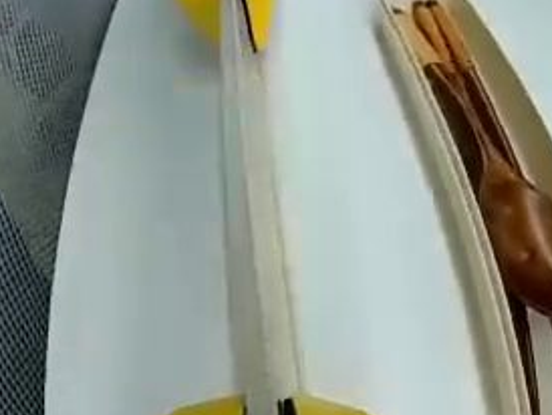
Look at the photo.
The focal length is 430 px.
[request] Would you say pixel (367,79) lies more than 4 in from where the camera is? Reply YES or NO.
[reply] YES.
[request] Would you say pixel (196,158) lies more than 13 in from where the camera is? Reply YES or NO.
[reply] NO.
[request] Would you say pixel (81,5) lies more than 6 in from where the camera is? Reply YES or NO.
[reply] YES.
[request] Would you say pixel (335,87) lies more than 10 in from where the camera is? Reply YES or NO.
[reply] NO.
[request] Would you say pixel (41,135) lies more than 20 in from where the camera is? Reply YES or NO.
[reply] NO.
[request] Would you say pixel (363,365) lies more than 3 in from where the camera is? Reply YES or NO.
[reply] YES.
